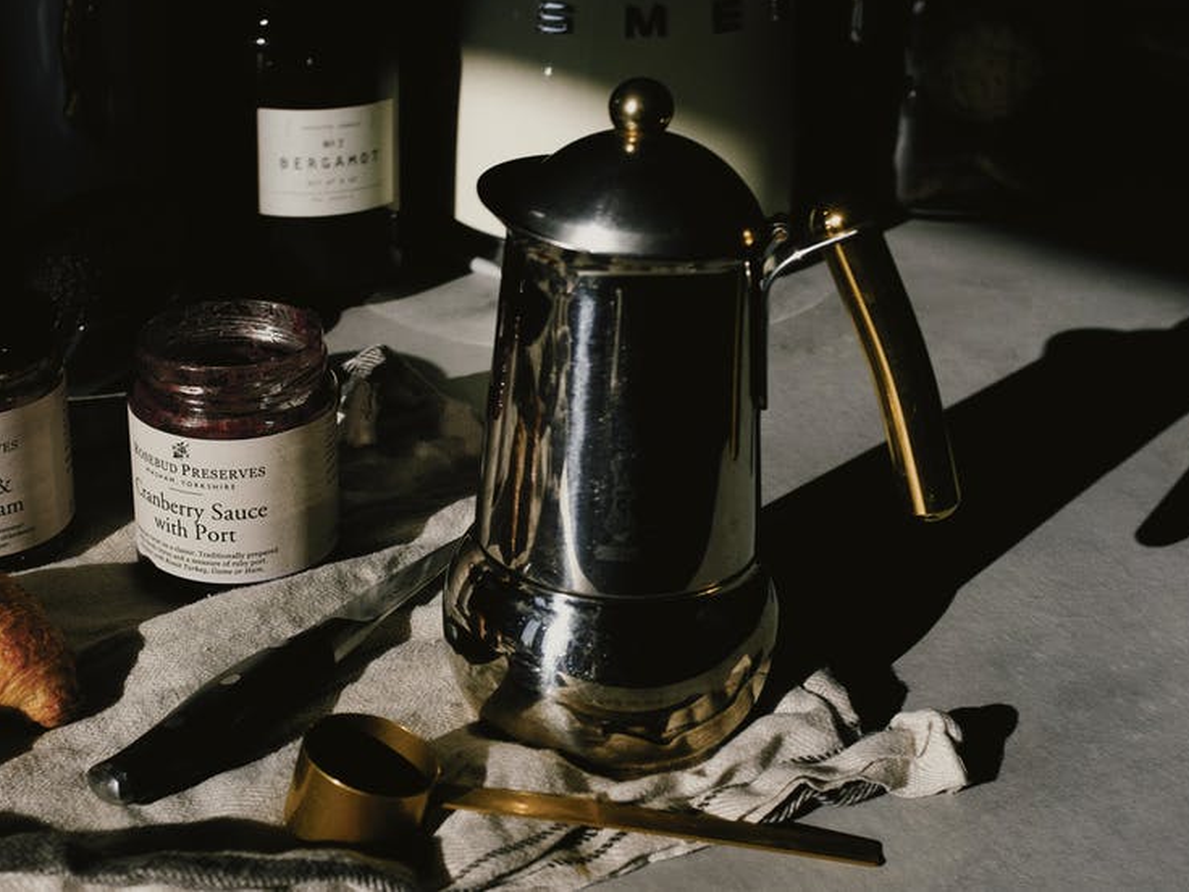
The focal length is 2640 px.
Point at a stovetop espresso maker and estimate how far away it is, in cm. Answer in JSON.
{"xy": [648, 440], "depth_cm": 79.4}
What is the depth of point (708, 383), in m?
0.79
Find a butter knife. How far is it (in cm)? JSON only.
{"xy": [254, 695], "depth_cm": 82.7}
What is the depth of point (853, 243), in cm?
77.4
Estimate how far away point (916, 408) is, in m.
0.79
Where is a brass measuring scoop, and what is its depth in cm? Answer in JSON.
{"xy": [407, 778], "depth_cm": 78.8}
